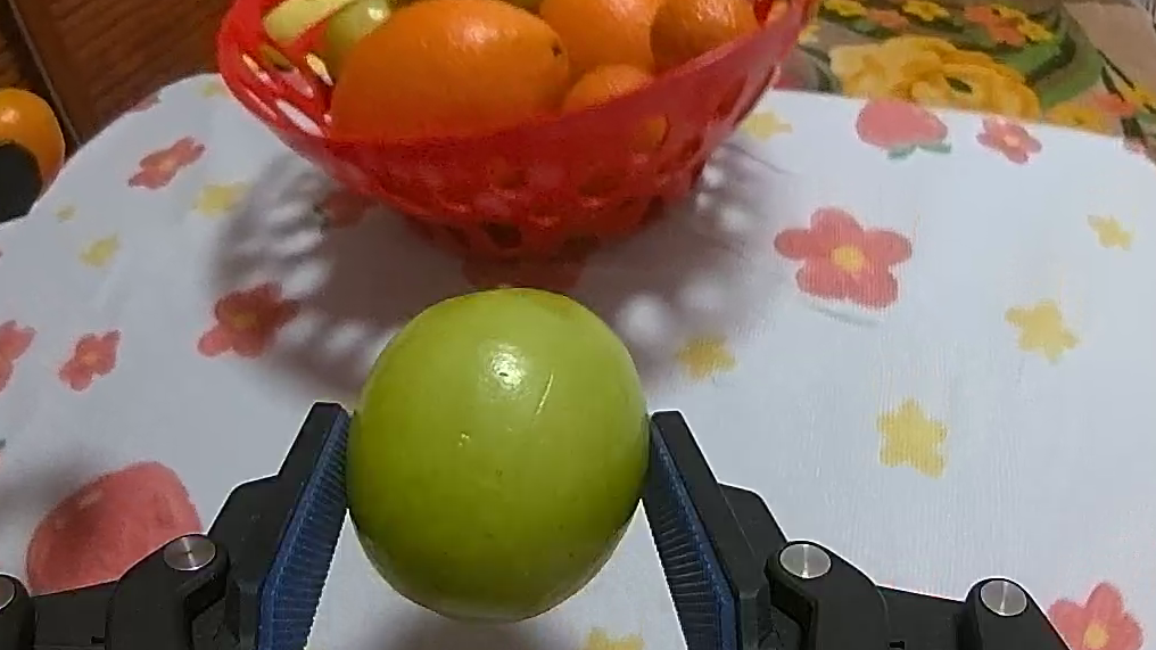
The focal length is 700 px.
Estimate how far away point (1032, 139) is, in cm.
27.4
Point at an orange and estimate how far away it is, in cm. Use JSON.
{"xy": [10, 129], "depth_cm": 14.0}
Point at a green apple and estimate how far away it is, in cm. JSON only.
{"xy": [500, 453], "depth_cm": 9.7}
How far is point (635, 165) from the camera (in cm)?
20.8
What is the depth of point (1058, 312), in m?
0.197
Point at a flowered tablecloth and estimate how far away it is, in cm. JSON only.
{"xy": [913, 396], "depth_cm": 19.2}
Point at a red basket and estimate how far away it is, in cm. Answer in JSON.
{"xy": [548, 169], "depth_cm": 19.8}
